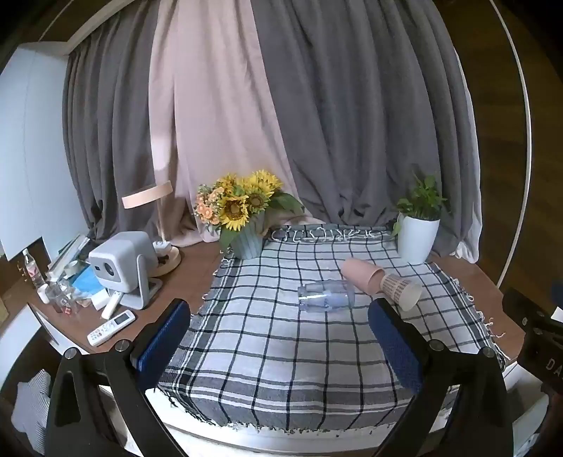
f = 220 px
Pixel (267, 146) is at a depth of 65.8cm.
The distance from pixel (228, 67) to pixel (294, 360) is 82.3cm.
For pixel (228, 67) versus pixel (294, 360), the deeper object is pixel (228, 67).
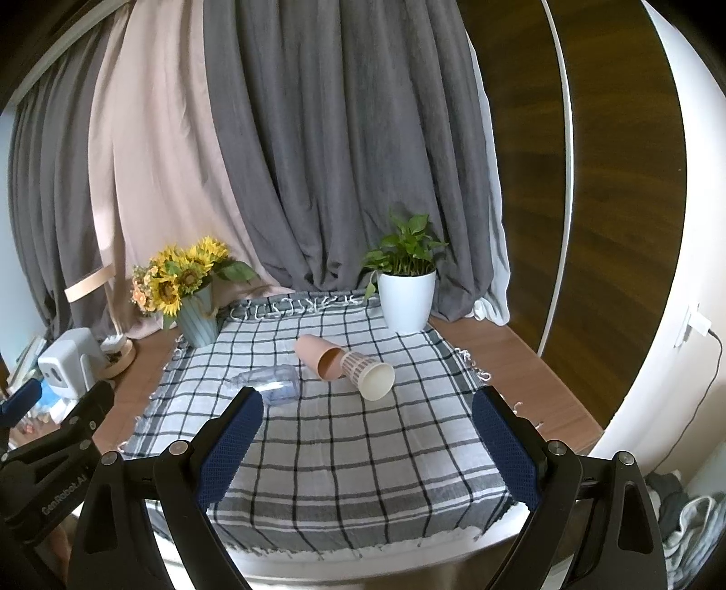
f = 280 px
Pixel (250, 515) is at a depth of 28.2cm.
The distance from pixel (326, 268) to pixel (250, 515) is 63.4cm.
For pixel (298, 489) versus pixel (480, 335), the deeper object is pixel (480, 335).
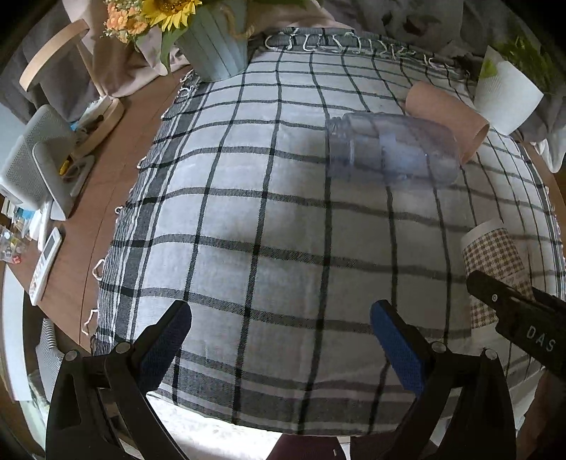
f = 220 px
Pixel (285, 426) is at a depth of 12.9cm.
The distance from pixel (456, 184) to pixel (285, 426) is 29.9cm.
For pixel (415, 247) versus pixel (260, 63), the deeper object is pixel (260, 63).
